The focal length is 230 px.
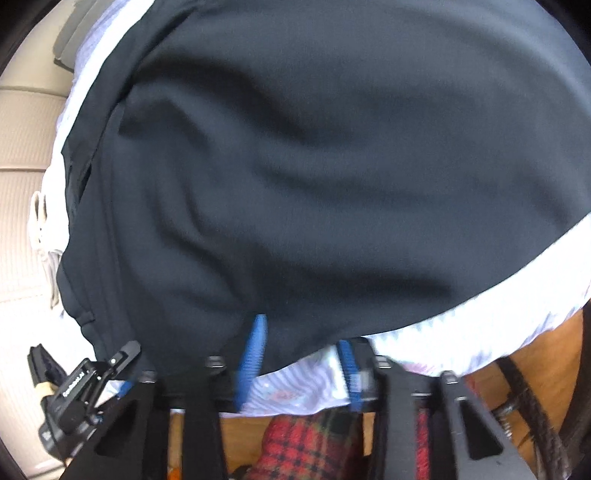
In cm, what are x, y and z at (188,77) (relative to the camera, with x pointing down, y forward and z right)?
(-8.5, 8.9, -5.5)

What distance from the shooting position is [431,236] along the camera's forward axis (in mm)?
73

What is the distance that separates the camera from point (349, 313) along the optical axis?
0.09 meters

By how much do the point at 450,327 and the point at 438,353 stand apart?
0.047 feet

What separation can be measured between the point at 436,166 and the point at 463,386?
7.8 centimetres

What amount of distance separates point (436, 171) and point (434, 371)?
0.307 feet

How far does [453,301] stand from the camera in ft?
0.24

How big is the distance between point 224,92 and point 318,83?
44 mm

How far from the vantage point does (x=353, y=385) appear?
0.227ft

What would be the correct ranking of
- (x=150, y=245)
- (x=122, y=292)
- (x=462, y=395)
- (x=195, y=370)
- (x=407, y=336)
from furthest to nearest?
(x=122, y=292)
(x=150, y=245)
(x=407, y=336)
(x=195, y=370)
(x=462, y=395)

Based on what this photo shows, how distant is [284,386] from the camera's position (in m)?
0.12

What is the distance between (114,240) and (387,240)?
0.18m

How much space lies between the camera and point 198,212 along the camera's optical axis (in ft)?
0.32

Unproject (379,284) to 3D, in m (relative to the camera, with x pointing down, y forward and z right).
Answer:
(0.017, 0.082, 0.032)

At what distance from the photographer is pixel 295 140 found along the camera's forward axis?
0.266ft

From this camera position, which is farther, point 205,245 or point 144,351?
point 144,351

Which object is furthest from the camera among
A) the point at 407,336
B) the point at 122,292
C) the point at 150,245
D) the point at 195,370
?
the point at 122,292

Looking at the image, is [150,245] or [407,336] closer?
[407,336]

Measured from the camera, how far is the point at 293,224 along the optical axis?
0.277 feet

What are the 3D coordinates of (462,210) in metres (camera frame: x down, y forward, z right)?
(-0.012, 0.070, 0.063)

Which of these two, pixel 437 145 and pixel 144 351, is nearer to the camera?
pixel 437 145

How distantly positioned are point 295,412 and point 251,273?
11.2cm

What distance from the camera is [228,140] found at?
89 millimetres
